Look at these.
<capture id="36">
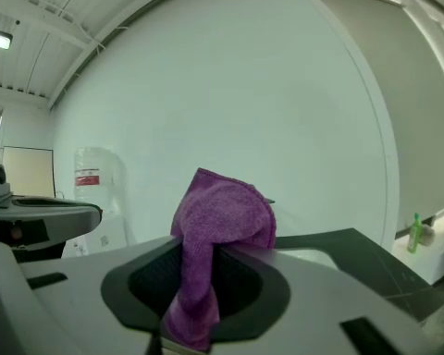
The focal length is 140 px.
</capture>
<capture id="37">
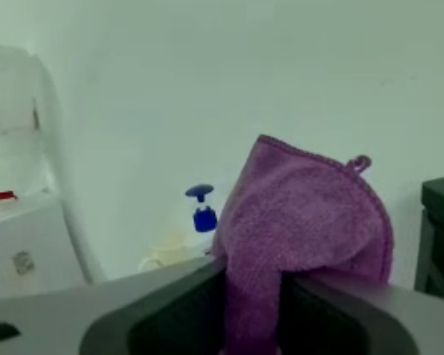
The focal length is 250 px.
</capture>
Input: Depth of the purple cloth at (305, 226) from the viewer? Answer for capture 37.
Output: 9.4 centimetres
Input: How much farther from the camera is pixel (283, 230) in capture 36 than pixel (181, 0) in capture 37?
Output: 28.5 centimetres
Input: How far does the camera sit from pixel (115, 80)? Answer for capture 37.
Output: 42.9 centimetres
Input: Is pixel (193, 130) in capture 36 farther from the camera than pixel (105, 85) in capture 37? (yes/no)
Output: yes
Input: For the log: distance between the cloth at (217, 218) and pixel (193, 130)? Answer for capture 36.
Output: 63.0 centimetres
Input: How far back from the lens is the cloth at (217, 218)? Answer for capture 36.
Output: 9.9 centimetres
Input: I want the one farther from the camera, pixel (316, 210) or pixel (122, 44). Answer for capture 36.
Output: pixel (122, 44)
